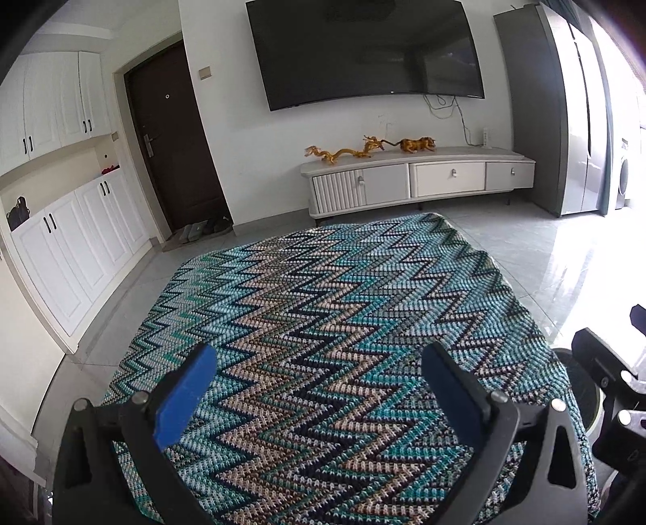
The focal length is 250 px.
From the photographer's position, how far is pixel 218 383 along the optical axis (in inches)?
9.51

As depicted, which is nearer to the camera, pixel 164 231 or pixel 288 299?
pixel 288 299

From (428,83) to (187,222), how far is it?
8.253ft

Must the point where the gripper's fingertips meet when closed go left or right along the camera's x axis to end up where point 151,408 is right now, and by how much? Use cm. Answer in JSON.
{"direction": "left", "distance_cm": 5.3}

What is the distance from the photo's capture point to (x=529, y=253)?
3.256 feet

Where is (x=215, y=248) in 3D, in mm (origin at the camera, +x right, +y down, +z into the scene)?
(-758, -166, 1698)

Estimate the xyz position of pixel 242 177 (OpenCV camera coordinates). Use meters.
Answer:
(-0.533, -0.651, 1.579)

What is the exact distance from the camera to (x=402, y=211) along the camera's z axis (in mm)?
1567

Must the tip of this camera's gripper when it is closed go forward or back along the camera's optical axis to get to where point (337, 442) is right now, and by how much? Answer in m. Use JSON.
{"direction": "forward", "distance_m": 0.041}

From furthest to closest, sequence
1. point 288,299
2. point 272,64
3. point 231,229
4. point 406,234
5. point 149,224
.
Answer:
point 149,224, point 231,229, point 272,64, point 406,234, point 288,299

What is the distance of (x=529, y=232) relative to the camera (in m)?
1.137

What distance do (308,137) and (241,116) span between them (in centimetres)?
47.2

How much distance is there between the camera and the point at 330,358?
0.815 feet

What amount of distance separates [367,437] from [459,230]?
1422 millimetres

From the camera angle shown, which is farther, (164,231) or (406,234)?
(164,231)

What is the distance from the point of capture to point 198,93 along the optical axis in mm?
1205

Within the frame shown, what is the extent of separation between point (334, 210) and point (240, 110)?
3.007 ft

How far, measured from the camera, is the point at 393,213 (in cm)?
156.0

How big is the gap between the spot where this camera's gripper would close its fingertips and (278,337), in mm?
169

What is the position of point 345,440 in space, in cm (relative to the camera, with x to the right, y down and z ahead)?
(2.1, 14.1, 17.2)

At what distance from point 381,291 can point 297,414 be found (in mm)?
188

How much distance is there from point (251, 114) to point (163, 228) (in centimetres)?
158.7

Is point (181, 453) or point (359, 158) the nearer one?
point (181, 453)

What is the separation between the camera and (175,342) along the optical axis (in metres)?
0.308

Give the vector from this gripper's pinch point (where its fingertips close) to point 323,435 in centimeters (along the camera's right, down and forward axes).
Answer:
(0.4, 10.5, 4.9)

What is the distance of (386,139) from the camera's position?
1.465m

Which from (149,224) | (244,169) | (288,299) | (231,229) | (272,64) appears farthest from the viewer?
(149,224)
